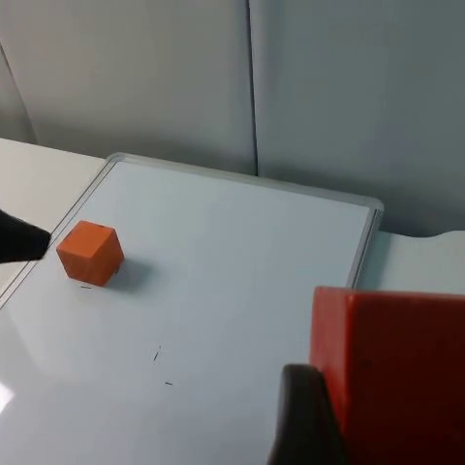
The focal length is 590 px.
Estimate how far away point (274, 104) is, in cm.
74.0
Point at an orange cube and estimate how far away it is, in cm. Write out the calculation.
Position in the image: (90, 252)
Endpoints: (70, 277), (113, 228)
Span in the image = √((113 − 70)² + (277 − 228)²) = 65 px
Actual span ≈ 7.9 cm
Distance = focal length × actual span / span in the image = 590 × 7.9 / 65 = 71.7 cm
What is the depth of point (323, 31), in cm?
64.4
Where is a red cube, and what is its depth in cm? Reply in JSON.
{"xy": [432, 372], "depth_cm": 9.7}
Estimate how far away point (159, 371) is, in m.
0.61
